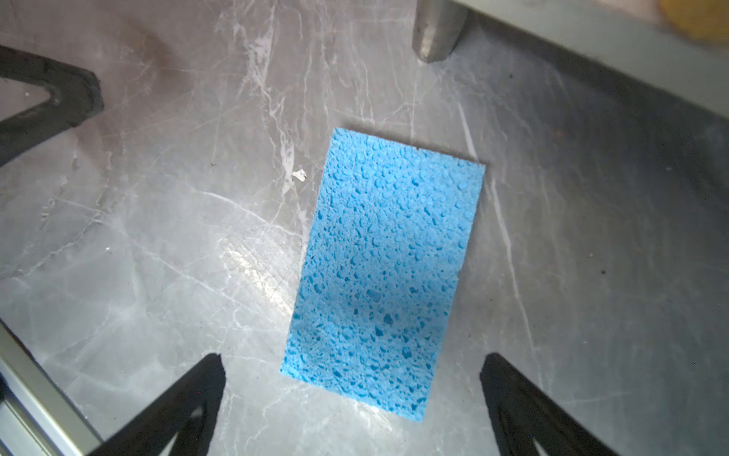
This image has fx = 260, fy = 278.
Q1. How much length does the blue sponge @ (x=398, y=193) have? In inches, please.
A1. 4.7 inches

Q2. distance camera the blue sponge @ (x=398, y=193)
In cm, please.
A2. 12.3 centimetres

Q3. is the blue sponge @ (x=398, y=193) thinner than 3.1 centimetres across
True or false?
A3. false

